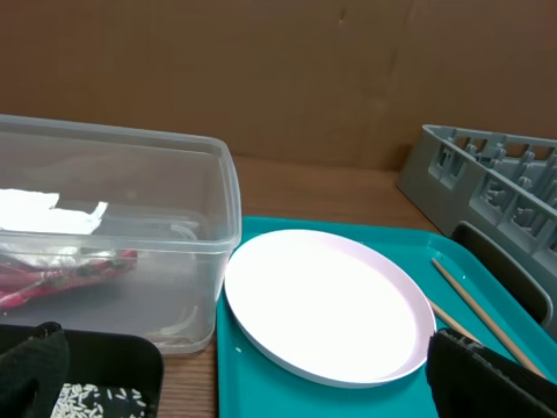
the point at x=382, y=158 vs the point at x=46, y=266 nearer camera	point at x=46, y=266
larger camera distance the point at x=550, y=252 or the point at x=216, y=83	point at x=216, y=83
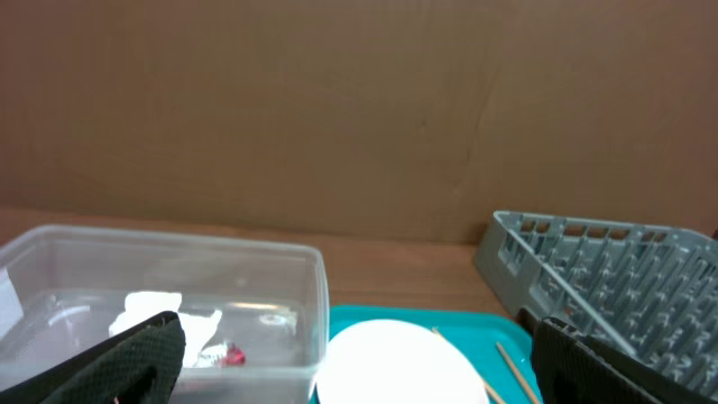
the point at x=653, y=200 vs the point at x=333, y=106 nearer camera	point at x=333, y=106
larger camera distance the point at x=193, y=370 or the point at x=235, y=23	point at x=235, y=23
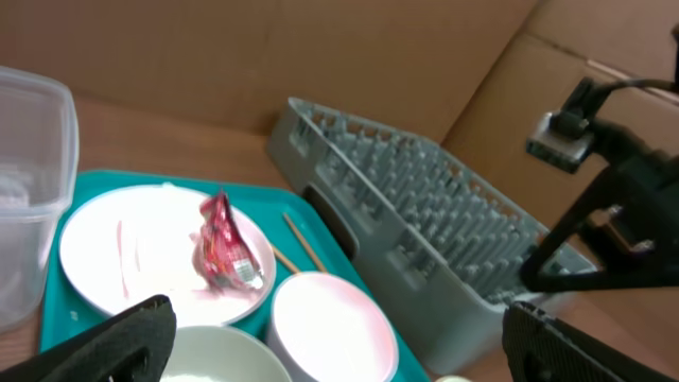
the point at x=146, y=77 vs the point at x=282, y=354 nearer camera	point at x=282, y=354
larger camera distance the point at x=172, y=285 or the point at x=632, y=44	point at x=632, y=44
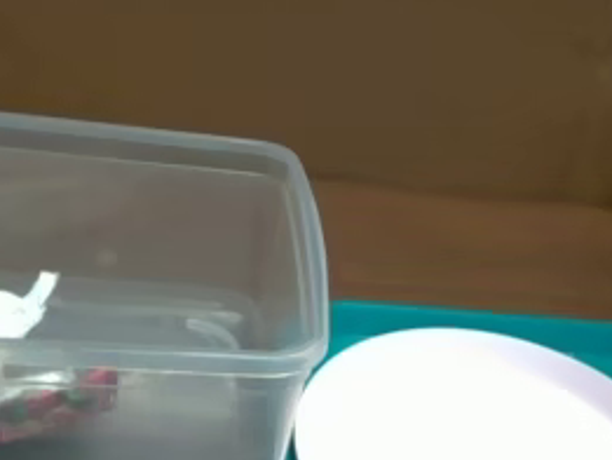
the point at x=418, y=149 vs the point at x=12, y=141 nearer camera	point at x=12, y=141
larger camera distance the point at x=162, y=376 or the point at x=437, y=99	point at x=437, y=99
